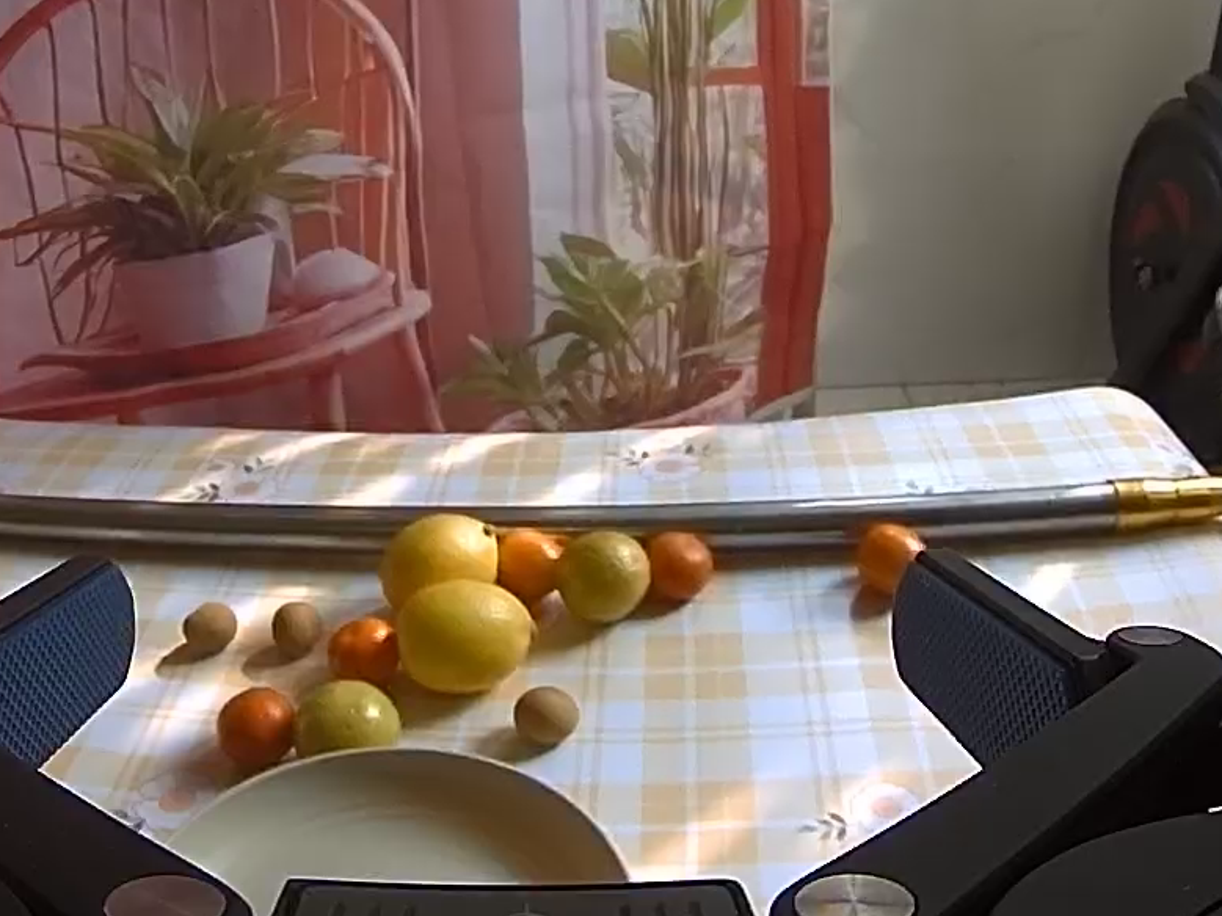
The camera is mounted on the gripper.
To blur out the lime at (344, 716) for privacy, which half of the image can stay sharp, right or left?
right
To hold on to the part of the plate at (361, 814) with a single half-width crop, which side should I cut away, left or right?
right
